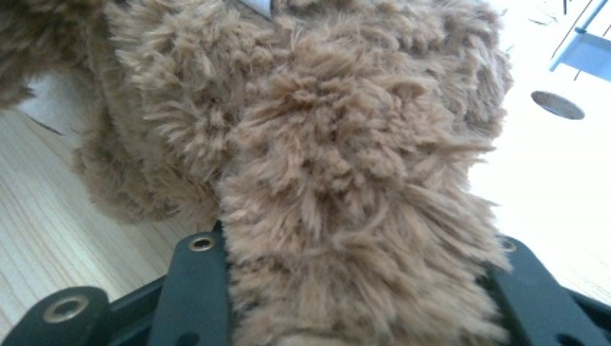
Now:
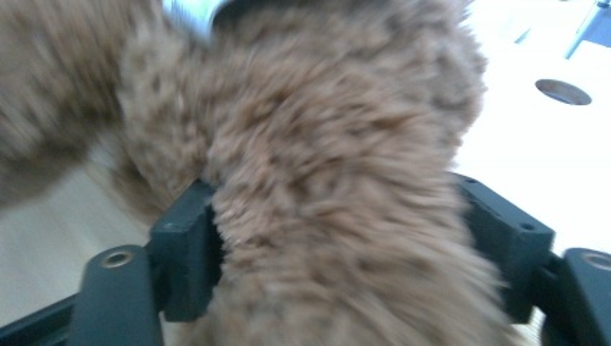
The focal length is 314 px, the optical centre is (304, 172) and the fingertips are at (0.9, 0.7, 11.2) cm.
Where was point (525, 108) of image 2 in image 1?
[522, 119]
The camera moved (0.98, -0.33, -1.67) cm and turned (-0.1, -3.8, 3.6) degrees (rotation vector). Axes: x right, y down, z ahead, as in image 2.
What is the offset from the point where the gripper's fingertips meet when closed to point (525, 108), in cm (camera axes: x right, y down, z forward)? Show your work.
Match in image 1: (522, 119)
Lens distortion: small
With the camera's turn undone = (522, 119) rotated by (0.1, 3.8, -3.6) degrees = (550, 101)
Disparity in x = 550 - 525 = 25 px
Pixels from centre = 550 - 304 = 246 px
Depth = (focal length * move right - pixels from centre * move ahead) / disparity = (314 * 0.98 - 246 * (-1.67)) / 25 = (307.72 - (-410.82)) / 25 = 718.54 / 25 = 28.7 cm
Right of the camera = (x - centre x) * depth / focal length = (525 - 304) * 28.7 / 314 = 20.2 cm
Down from the camera = (y - centre y) * depth / focal length = (108 - 172) * 28.7 / 314 = -5.8 cm
Offset = (right, down, depth) - fingertips = (20.2, -5.8, 28.7) - (0.9, 0.7, 11.2) = (19.3, -6.5, 17.5) cm
Between the fingers? no
